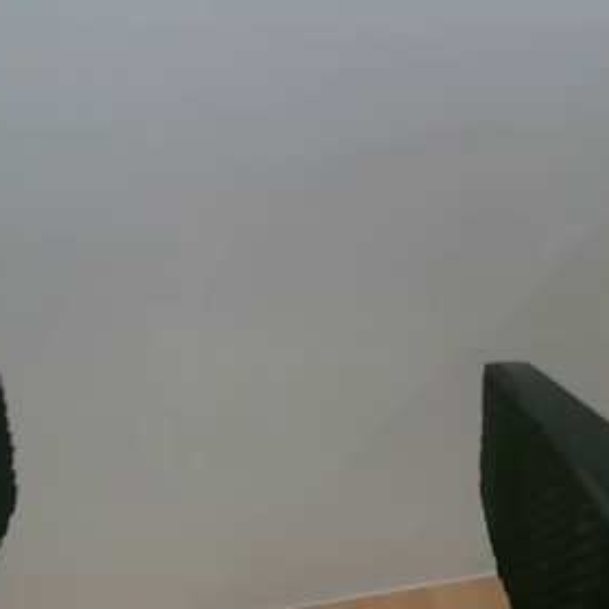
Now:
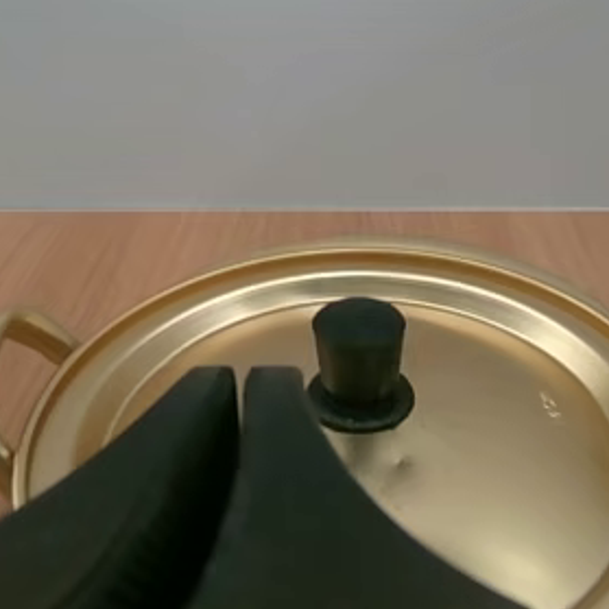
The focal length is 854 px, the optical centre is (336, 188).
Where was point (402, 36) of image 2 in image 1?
[319, 469]
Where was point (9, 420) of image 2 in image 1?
out of view
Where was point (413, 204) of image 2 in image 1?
[351, 593]
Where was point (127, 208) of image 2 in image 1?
out of view
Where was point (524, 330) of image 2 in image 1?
out of view
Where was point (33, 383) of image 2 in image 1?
out of view
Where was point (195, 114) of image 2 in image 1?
[156, 552]
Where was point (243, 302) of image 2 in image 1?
out of view
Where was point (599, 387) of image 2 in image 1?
out of view
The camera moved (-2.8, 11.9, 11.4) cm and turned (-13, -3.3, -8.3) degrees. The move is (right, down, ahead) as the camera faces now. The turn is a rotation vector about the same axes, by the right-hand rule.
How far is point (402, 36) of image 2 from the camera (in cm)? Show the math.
In image 1: (319, 469)
Lens distortion: small
With the camera's turn undone = (319, 469) rotated by (13, 3.3, 8.3) degrees = (343, 265)
Shift in y = 265 − 36 = 229 px
Pixels from centre = 265 − 188 = 77 px
Depth = (focal length × move down − pixels from centre × move ahead) ÷ shift = (854 × 11.9 − 77 × 11.4) ÷ 229 = (10162.6 − 877.8) ÷ 229 = 9284.8 ÷ 229 = 40.5 cm
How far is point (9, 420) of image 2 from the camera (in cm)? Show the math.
In image 1: out of view, so can't triangulate
Estimated depth ≈ 32.2 cm
